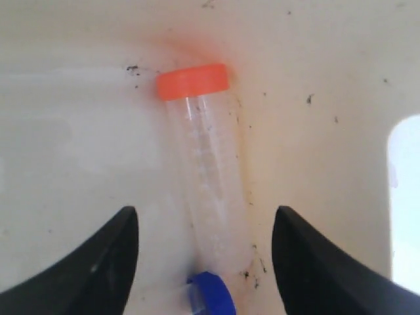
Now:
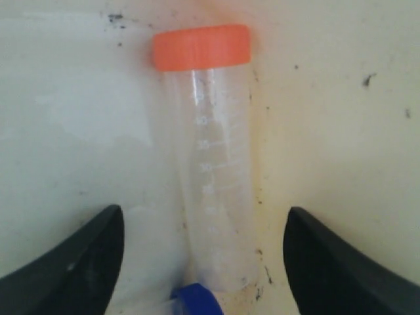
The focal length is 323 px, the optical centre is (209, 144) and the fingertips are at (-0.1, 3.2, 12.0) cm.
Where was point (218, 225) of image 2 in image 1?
[215, 219]
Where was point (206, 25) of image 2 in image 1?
[194, 65]
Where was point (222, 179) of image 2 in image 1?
[214, 179]
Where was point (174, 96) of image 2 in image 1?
[174, 117]
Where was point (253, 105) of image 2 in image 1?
[240, 125]
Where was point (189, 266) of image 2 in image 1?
[200, 259]
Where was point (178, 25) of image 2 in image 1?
[178, 69]
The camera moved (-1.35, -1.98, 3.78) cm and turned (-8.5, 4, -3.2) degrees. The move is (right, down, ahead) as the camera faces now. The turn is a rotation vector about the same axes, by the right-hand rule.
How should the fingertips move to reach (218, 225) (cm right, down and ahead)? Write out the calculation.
Same point in image 1: (215, 219)
Lens distortion: small
Without the rotation = (215, 219) rotated by (8.5, -4, 3.2) degrees = (190, 170)
Shift in y = 170 - 225 = -55 px
Pixels from centre = 170 - 144 = 26 px
Depth = (focal length · move down - pixels from centre · move ahead) / shift = (323 · (-1.98) - 26 · 3.78) / (-55) = (-639.54 - 98.28) / (-55) = -737.82 / (-55) = 13.4 cm
Right of the camera = (x - centre x) · depth / focal length = (218 - 209) · 13.4 / 323 = 0.4 cm
Down from the camera = (y - centre y) · depth / focal length = (225 - 144) · 13.4 / 323 = 3.4 cm
Offset = (right, down, depth) - fingertips = (0.4, 3.4, 13.4) - (-0.1, 3.2, 12.0) = (0.5, 0.2, 1.4) cm
Between the fingers? maybe
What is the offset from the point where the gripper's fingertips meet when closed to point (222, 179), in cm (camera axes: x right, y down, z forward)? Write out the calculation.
Same point in image 1: (214, 179)
Lens distortion: small
Without the rotation = (214, 179) rotated by (8.5, -4, 3.2) degrees = (191, 131)
Shift in y = 131 - 179 = -48 px
Pixels from centre = 131 - 144 = -13 px
Depth = (focal length · move down - pixels from centre · move ahead) / shift = (323 · (-1.98) - (-13) · 3.78) / (-48) = (-639.54 - (-49.14)) / (-48) = -590.4 / (-48) = 12.3 cm
Right of the camera = (x - centre x) · depth / focal length = (222 - 209) · 12.3 / 323 = 0.5 cm
Down from the camera = (y - centre y) · depth / focal length = (179 - 144) · 12.3 / 323 = 1.3 cm
Offset = (right, down, depth) - fingertips = (0.5, 1.3, 12.3) - (-0.1, 3.2, 12.0) = (0.6, -1.9, 0.3) cm
Between the fingers? maybe
